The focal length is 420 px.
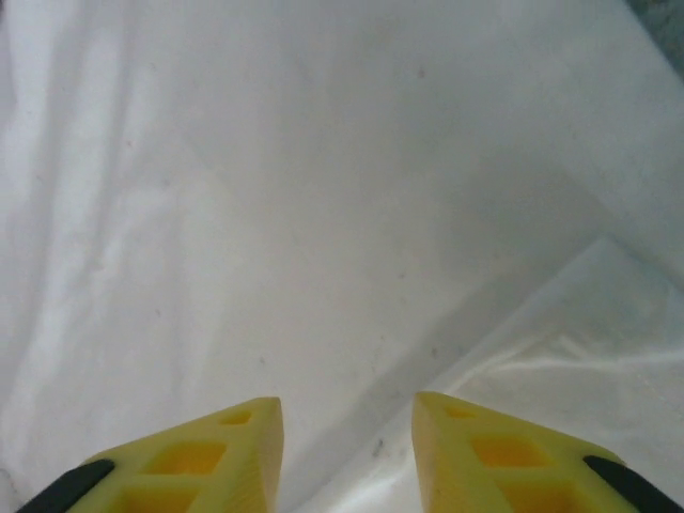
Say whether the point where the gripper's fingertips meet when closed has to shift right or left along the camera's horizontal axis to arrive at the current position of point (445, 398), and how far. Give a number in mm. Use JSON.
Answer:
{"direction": "right", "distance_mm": 20}

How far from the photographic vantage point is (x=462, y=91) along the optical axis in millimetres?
112

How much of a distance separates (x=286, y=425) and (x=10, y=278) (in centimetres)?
24.1

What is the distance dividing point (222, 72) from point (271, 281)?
0.08m

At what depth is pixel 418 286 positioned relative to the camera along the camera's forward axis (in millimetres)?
130

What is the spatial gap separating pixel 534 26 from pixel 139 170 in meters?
0.17

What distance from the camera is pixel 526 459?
0.07 m

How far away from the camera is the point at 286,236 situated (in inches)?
6.02

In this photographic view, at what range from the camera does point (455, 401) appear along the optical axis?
0.09 metres

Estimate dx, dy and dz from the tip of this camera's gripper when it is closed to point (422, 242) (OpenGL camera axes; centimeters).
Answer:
(2.3, 4.0, -3.3)

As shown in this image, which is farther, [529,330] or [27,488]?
[27,488]

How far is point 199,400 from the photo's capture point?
0.657ft

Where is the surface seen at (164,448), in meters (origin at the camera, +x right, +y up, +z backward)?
(-0.030, -0.032, -0.069)

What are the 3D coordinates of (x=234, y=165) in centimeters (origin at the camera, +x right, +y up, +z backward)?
(-4.2, 3.5, -15.9)

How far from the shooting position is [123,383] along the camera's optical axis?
0.23 metres

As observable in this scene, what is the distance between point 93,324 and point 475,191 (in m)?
0.23

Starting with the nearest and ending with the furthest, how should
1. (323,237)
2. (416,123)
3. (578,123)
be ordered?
(578,123) < (416,123) < (323,237)

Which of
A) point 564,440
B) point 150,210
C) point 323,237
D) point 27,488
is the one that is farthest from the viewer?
point 27,488

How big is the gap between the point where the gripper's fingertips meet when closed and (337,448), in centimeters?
7.8

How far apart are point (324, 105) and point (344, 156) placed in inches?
0.70

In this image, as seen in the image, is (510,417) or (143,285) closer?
(510,417)

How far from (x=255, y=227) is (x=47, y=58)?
0.15 m

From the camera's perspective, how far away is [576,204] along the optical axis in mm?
104

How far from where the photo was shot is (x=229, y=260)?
171mm

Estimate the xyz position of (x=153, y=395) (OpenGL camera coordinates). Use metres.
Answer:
(-0.101, -0.074, -0.220)

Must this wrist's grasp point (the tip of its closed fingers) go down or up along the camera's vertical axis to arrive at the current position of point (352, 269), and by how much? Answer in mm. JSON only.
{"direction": "up", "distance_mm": 31}

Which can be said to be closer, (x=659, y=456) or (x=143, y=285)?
(x=659, y=456)
